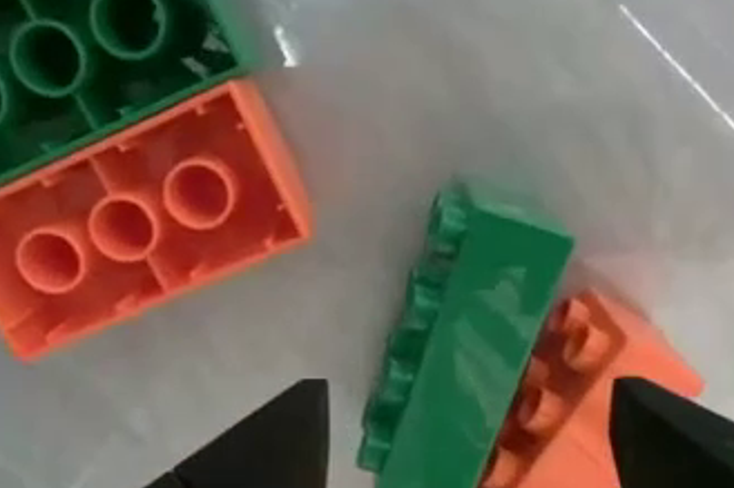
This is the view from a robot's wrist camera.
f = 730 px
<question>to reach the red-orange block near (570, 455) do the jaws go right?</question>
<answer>yes</answer>
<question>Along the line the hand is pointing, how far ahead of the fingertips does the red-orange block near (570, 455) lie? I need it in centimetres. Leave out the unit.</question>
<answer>2.5</answer>
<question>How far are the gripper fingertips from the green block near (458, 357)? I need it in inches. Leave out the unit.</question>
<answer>0.9</answer>
